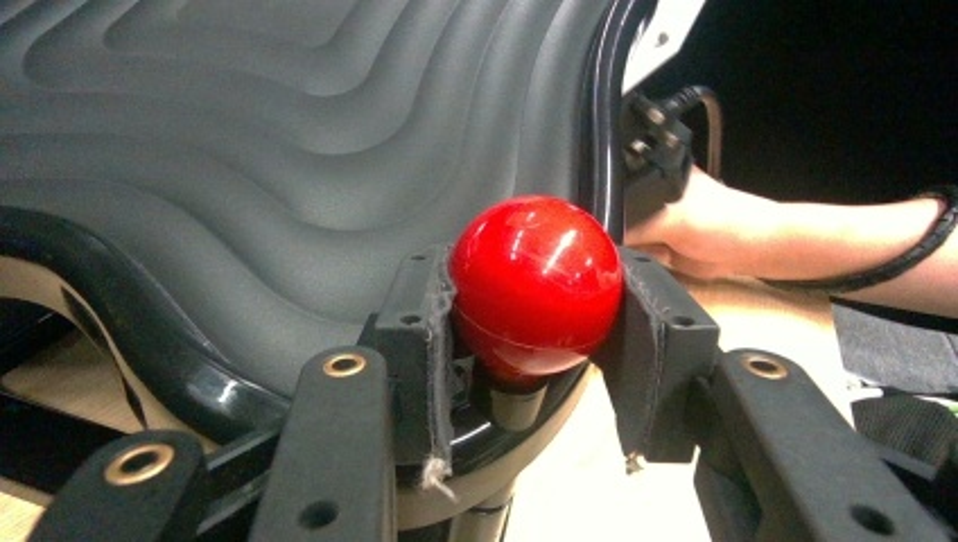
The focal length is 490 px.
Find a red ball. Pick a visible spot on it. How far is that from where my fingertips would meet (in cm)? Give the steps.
Where the fingertips would meet: at (520, 304), depth ≈ 11.4 cm
Red ball: at (536, 281), depth ≈ 8.3 cm
Forward = object depth - fingertip depth = 8.3 - 11.4 = -3.1 cm
Right of the fingertips ≈ 0.0 cm
Down from the fingertips ≈ -0.6 cm
Distance = sqrt(forward^2 + right^2 + down^2) = sqrt((-3.1)^2 + 0.0^2 + (-0.6)^2) = 3.2 cm
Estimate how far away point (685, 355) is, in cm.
7.6
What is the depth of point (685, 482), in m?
0.22
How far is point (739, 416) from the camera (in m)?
0.06
